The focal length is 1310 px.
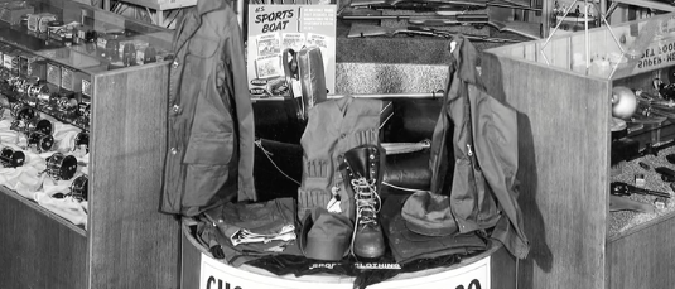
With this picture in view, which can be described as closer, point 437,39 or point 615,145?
point 615,145

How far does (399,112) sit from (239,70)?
118cm

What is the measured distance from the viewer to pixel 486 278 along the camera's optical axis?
4737mm

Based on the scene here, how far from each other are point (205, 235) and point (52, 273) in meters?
0.67

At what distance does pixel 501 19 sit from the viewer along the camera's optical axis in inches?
299

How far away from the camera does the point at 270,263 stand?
4569 millimetres

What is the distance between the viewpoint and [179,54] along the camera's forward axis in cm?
481

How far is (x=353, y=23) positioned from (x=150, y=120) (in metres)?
2.65

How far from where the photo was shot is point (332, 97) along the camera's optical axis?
5.82m

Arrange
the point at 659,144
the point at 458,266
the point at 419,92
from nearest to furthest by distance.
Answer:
the point at 458,266 → the point at 659,144 → the point at 419,92

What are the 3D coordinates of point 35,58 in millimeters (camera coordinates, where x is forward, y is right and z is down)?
(5301, -1228, -349)

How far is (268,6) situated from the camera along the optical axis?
5958 mm

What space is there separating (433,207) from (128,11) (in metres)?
3.39

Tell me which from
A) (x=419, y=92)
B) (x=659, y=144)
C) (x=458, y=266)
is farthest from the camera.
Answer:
(x=419, y=92)

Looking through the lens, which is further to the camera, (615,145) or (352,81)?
(352,81)

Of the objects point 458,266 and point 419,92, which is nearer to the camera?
point 458,266

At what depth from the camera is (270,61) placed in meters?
6.02

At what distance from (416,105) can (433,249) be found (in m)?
1.39

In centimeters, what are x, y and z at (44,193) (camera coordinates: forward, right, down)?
(506, -114, 19)

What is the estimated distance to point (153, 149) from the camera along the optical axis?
4.85 m

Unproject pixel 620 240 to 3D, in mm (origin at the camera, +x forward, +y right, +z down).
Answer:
(4881, 1050, 356)

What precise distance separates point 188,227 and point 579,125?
149cm

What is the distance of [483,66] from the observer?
202 inches
